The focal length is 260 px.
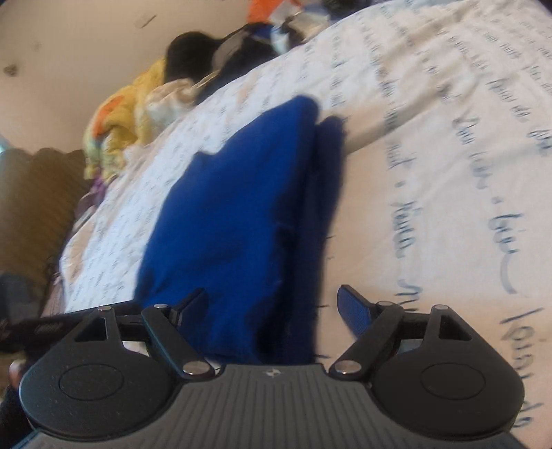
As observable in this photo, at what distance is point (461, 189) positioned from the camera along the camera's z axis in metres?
0.13

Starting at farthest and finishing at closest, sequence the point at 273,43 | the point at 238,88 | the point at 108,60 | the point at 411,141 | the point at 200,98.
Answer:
1. the point at 108,60
2. the point at 200,98
3. the point at 273,43
4. the point at 238,88
5. the point at 411,141

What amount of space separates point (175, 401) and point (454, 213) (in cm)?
16.4

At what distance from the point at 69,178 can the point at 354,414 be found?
2007 millimetres

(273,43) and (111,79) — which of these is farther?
(111,79)

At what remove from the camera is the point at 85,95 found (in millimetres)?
1537

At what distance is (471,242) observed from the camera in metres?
0.12

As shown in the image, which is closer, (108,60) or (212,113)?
(212,113)

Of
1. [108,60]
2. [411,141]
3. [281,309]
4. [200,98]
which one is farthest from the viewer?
[108,60]

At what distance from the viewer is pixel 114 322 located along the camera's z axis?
2.81 inches

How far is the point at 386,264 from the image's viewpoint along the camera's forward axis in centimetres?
14.2

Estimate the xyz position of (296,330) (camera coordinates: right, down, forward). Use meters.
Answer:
(0.013, 0.053, 0.132)

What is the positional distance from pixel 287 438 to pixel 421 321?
0.07 m

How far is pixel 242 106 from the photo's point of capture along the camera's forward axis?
43.7 centimetres

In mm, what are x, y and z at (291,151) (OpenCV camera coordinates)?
(14, -63, 195)

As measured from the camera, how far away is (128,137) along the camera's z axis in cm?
84.0

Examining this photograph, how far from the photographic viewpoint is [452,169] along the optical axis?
14.3 cm

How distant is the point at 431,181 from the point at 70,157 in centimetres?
218.4

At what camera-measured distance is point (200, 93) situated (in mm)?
708

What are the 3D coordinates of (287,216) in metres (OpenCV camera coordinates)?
(0.010, -0.010, 0.172)

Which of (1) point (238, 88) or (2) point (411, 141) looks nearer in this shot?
(2) point (411, 141)

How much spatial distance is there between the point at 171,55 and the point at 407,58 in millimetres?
903

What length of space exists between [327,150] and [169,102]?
72.6cm
